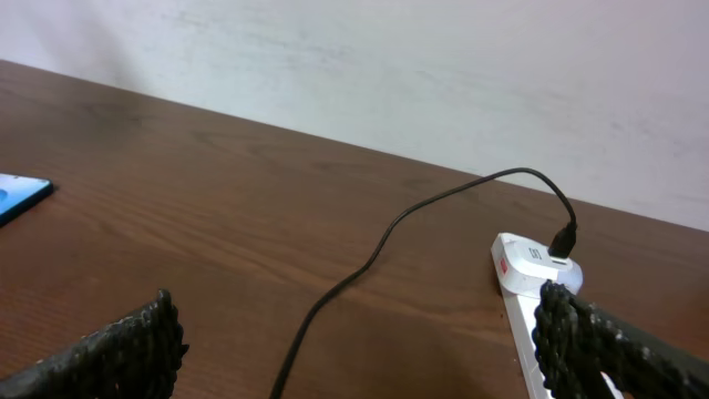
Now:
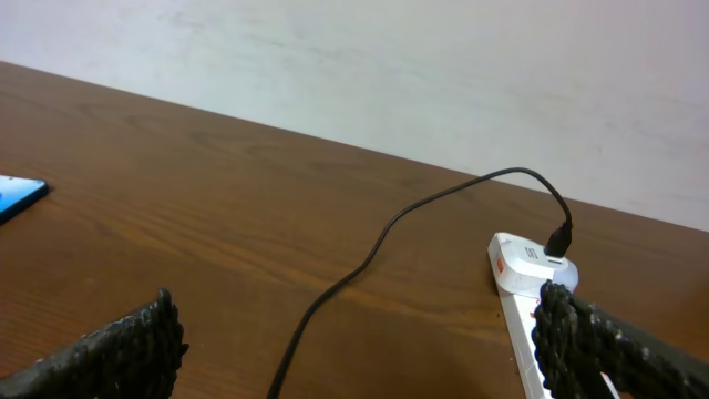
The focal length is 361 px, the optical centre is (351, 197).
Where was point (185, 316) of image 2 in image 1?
[187, 316]
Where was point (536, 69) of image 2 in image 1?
[540, 69]
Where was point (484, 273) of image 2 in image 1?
[487, 273]
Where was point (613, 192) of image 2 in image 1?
[617, 192]
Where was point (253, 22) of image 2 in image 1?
[256, 22]
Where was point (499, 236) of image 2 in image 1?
[502, 237]
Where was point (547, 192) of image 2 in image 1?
[552, 192]
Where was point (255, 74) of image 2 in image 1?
[258, 74]
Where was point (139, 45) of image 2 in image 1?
[142, 45]
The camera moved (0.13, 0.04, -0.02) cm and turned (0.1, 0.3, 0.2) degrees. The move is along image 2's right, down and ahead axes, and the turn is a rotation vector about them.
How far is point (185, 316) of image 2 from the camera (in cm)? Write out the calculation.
Same point in image 1: (187, 316)
Lens distortion: small
Corrected for the turn = (187, 316) rotated by (-0.1, -0.3, -0.2) degrees = (185, 318)
Shift in y = 318 − 316 = 2 px, too small to triangulate
Depth by eye ≈ 28.1 cm
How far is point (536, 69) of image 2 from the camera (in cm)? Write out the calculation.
Same point in image 1: (540, 69)
Lens distortion: small
Corrected for the turn = (540, 69) rotated by (-0.1, -0.3, -0.2) degrees = (537, 69)
Shift in x = 537 − 536 = 1 px, too small to triangulate
Depth by eye ≈ 52.3 cm
